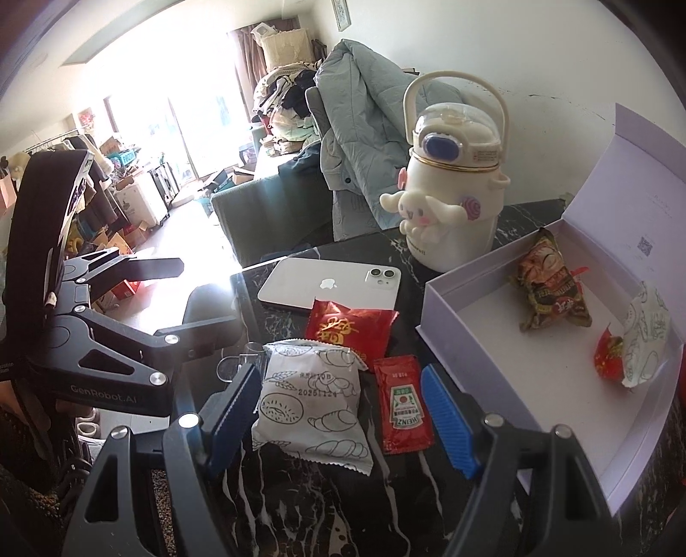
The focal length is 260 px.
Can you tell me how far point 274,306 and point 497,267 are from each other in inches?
8.94

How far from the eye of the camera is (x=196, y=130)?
2.680 metres

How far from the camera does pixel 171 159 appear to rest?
9.329ft

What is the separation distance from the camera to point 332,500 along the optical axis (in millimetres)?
143

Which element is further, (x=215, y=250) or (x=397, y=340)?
(x=215, y=250)

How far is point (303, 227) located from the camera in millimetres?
1080

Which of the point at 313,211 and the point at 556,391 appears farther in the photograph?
the point at 313,211

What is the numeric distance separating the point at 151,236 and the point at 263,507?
3.153m

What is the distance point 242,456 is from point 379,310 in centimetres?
16.8

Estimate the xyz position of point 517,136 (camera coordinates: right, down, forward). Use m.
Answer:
(0.490, -0.444, 0.506)

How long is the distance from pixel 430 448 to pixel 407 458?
1.8 centimetres

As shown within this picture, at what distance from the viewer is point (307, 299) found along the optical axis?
26.5 centimetres

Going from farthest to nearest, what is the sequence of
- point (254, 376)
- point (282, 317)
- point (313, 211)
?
1. point (313, 211)
2. point (282, 317)
3. point (254, 376)

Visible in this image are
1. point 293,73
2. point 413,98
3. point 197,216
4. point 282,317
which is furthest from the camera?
point 197,216

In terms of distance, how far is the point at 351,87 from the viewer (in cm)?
58.1

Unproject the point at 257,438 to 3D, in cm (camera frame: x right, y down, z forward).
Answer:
(-5.5, 9.4, 15.0)

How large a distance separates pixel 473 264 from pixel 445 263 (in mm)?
50

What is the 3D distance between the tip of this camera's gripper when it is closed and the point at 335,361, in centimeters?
5.1

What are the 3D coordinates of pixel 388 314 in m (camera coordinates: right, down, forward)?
(0.040, 0.015, 0.219)

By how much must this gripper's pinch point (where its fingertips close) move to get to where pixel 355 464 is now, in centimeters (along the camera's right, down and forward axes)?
(0.8, 6.5, 0.7)

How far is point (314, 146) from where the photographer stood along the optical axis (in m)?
0.901

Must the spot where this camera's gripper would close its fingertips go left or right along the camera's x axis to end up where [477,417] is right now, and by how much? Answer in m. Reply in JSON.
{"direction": "right", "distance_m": 0.045}

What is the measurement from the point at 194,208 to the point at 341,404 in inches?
123.02

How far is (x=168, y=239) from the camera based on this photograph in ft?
7.081

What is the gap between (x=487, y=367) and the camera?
141mm

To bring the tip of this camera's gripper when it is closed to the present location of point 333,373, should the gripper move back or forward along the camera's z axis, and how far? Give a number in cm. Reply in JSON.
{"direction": "forward", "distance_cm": 4.6}

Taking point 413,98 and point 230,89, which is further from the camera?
point 230,89
